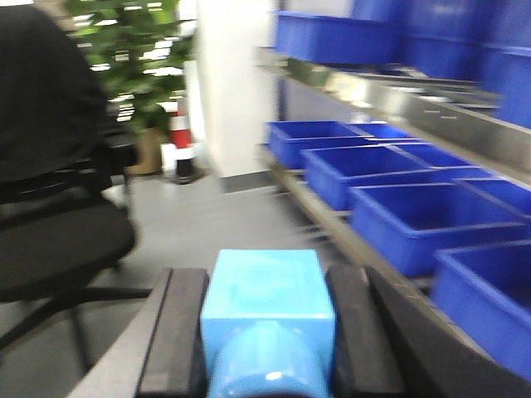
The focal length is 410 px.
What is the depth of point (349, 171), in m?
2.034
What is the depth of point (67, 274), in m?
1.173
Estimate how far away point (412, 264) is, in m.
1.282
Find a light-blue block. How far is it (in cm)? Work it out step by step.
Position in the image: (274, 289)
Endpoints: (202, 312), (334, 316)
Size in the image = √((334 - 202)² + (316 - 312)²) = 132 px
Real size ≈ 2.9 cm
Distance from the camera = focal length × real size / size in the image = 410 × 2.9 / 132 = 9.0 cm
